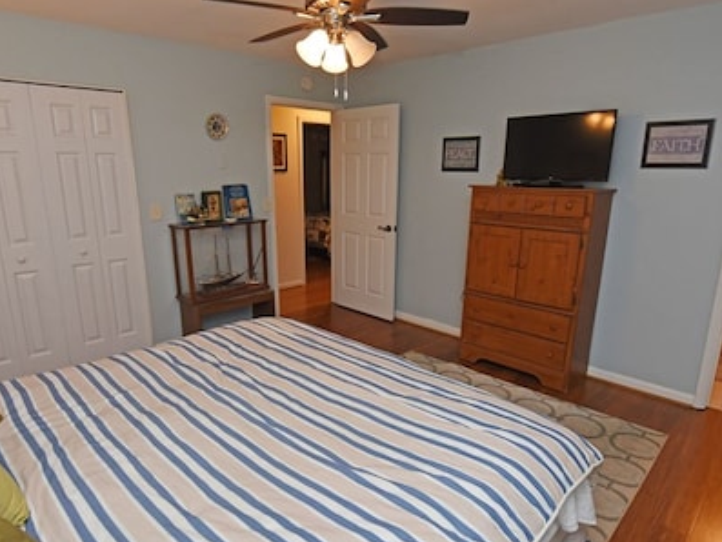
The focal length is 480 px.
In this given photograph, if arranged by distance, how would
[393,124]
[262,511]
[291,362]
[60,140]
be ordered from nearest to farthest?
[262,511]
[291,362]
[60,140]
[393,124]

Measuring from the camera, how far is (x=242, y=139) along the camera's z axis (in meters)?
4.04

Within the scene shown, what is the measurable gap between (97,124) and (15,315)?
1388 mm

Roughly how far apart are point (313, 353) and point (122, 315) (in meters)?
2.14

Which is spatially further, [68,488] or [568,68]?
[568,68]

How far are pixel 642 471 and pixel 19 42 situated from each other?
13.9 feet

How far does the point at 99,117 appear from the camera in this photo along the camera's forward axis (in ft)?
10.7

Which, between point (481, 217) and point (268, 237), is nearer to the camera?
point (481, 217)

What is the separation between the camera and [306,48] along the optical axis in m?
2.08

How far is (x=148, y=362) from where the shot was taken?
202 cm

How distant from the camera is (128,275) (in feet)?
11.6

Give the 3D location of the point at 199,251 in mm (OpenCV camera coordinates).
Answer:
(-1356, -149, 3947)

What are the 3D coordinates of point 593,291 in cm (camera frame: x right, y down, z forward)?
(157, 15, 331)

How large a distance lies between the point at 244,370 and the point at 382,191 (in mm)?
2862

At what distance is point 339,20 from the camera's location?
1.99 m

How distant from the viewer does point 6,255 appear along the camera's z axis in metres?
2.99

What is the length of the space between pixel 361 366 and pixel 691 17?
2.77m

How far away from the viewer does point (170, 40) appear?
11.5 ft

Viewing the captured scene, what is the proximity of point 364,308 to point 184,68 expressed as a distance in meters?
2.66

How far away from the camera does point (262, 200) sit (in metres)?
4.26

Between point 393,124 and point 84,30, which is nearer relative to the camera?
point 84,30

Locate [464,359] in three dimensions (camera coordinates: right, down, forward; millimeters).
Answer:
(788, 688, 3675)

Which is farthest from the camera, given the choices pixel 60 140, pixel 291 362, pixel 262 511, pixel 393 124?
pixel 393 124
